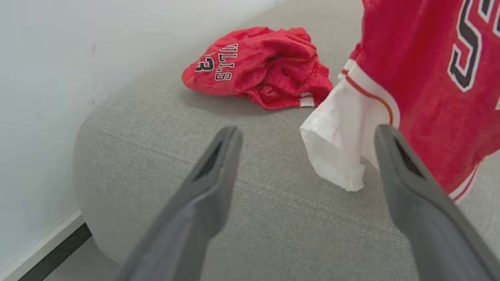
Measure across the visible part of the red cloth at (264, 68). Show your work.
Actual span ≈ 18.5 cm
Opposite edges: (186, 68), (327, 68)
Apparent span = 327 − 186 = 141 px
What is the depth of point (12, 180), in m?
0.49
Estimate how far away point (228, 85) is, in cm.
39.2
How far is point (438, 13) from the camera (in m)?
0.21
